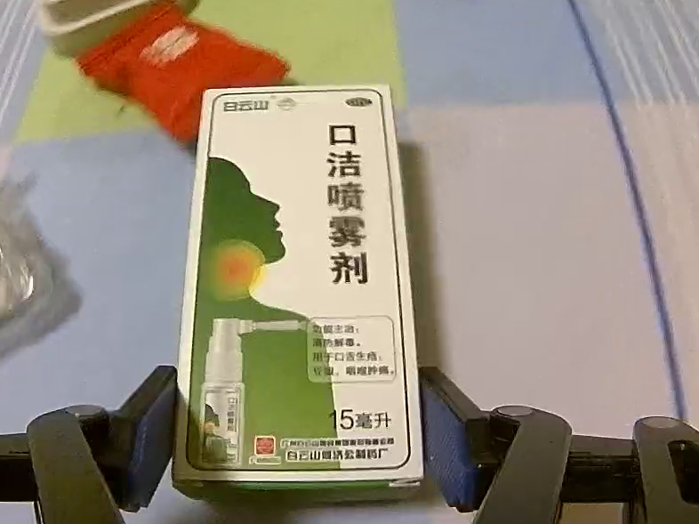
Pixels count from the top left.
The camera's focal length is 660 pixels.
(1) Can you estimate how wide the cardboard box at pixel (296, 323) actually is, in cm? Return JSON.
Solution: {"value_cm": 4.7}
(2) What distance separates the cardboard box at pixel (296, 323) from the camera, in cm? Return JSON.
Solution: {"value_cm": 13.3}
